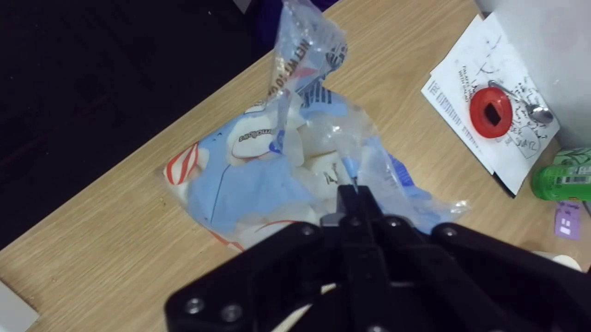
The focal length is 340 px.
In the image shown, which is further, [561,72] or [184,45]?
[184,45]

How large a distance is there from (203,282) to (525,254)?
10.0 cm

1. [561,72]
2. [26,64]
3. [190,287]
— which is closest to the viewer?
[190,287]

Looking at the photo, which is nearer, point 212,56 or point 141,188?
point 141,188

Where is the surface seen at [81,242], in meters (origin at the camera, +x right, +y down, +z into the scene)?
(-0.229, 0.080, 0.363)

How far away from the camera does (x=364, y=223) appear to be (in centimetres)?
12.8

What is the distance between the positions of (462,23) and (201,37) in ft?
2.899

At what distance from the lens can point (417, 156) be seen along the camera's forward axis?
1.835 ft

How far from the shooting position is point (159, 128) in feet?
3.689

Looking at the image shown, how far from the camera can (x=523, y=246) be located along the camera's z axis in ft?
2.147

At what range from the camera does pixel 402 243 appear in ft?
0.366

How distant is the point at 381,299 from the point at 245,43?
1.298 m

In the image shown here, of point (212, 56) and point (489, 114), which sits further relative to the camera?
point (212, 56)

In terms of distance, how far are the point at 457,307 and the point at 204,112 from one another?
388 millimetres

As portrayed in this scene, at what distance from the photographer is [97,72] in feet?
3.495

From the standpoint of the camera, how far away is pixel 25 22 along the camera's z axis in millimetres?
997

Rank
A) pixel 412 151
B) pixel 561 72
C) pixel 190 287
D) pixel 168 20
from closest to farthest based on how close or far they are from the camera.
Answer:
pixel 190 287 → pixel 412 151 → pixel 561 72 → pixel 168 20

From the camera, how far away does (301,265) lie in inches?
4.65

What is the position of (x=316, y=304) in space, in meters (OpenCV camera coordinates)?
(0.005, 0.036, 0.090)

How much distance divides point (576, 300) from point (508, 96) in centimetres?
66.7

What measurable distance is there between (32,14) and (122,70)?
27.4cm

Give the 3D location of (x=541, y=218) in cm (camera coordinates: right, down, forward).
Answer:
(49.5, 10.2, 68.3)

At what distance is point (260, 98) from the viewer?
45.2cm
